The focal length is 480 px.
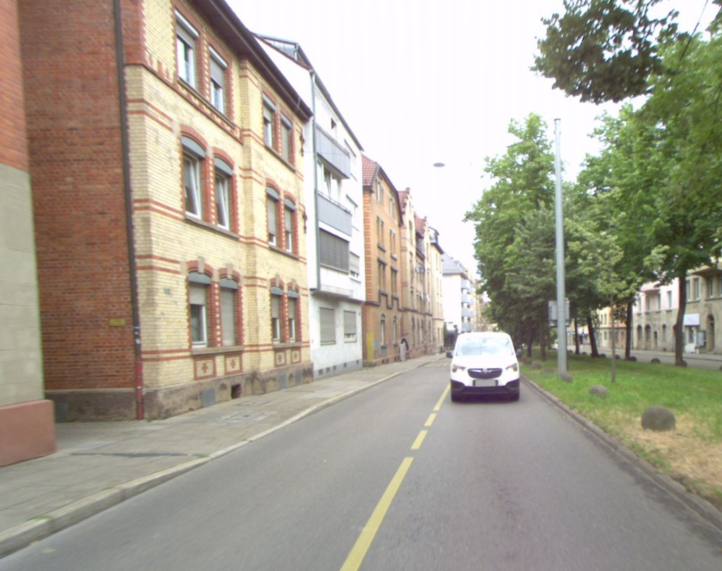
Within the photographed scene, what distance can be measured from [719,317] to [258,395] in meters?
35.1

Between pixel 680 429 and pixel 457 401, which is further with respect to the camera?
pixel 457 401

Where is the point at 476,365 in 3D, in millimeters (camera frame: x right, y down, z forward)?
(3100, 2110, 12378)

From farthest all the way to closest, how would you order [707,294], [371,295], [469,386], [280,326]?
[707,294] → [371,295] → [280,326] → [469,386]

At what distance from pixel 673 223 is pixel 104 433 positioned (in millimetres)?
20668

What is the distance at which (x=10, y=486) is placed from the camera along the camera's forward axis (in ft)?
22.2

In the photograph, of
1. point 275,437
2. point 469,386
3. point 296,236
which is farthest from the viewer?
point 296,236

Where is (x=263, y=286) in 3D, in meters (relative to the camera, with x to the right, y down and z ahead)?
(-2.69, 0.11, 15.80)

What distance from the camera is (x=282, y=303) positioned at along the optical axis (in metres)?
17.3

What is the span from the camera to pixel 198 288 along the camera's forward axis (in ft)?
43.5

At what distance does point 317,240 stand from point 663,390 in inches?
540

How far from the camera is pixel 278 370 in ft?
53.6

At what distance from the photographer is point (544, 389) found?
508 inches

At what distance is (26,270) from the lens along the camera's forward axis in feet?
27.2

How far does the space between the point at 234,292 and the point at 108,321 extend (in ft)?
12.4

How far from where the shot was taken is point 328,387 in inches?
710

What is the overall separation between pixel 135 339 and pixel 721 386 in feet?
44.2

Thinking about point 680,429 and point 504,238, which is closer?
point 680,429

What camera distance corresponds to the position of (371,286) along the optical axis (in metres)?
30.7

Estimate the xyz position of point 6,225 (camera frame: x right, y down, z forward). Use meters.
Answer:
(-4.66, -0.73, 8.11)

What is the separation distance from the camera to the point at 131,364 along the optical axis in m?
11.3

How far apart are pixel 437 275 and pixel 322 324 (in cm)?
4442

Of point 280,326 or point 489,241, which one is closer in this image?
point 280,326
